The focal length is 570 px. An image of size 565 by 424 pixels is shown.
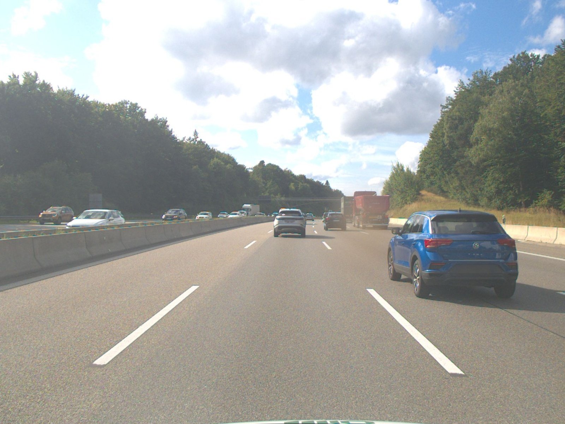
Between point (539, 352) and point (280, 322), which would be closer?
point (539, 352)

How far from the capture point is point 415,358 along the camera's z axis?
5.98 m

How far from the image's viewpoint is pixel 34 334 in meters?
7.09

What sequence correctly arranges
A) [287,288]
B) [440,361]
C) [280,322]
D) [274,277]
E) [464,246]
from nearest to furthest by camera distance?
[440,361], [280,322], [464,246], [287,288], [274,277]

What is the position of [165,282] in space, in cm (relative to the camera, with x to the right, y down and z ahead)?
(-252, 144, 1240)

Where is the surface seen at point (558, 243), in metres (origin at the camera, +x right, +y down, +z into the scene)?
(12.92, 1.43, 26.34)

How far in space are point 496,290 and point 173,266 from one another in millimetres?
9345

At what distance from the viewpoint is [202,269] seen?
15.1 metres

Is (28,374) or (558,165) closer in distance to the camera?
(28,374)

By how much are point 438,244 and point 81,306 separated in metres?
5.81

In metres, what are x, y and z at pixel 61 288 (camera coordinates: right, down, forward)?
(-4.30, 1.43, 11.25)

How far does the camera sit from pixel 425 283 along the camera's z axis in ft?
32.9

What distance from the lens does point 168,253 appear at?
805 inches

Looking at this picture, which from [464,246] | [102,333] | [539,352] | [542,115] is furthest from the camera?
[542,115]

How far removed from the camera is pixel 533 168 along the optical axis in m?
75.3

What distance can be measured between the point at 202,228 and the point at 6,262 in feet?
85.2

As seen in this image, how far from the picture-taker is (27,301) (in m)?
9.73

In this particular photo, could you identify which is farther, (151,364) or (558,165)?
(558,165)

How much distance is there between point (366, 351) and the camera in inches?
248

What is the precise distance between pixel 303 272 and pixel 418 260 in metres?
4.41

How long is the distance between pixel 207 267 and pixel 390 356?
997 centimetres

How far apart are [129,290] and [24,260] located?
4059 mm

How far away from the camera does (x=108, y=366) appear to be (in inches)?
223
